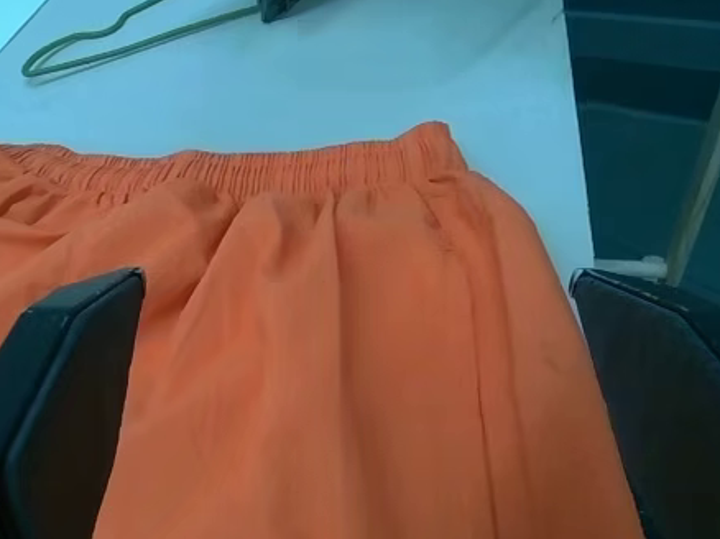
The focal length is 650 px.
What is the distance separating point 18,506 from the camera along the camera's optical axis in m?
0.059

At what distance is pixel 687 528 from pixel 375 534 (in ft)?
0.411

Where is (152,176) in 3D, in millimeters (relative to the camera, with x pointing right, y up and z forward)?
(-104, 47, 315)

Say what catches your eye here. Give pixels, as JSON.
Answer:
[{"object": "wire hanger", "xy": [125, 17]}]

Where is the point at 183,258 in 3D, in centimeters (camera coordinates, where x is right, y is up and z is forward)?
(-7.5, 0.5, 27.0)

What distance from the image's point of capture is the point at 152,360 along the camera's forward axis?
24.5 cm

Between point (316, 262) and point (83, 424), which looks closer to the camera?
point (83, 424)

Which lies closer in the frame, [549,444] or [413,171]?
[549,444]

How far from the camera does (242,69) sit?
1.299 feet

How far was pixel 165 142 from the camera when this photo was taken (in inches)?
14.21

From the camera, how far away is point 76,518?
0.071m

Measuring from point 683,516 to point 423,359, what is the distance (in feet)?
0.483

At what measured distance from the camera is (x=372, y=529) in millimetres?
190

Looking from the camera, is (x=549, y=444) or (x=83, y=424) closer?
(x=83, y=424)

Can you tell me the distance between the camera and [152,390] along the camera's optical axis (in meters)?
0.236

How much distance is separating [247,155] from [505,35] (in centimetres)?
17.0

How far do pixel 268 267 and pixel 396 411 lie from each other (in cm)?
7.7

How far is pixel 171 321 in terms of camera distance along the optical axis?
25.5 cm
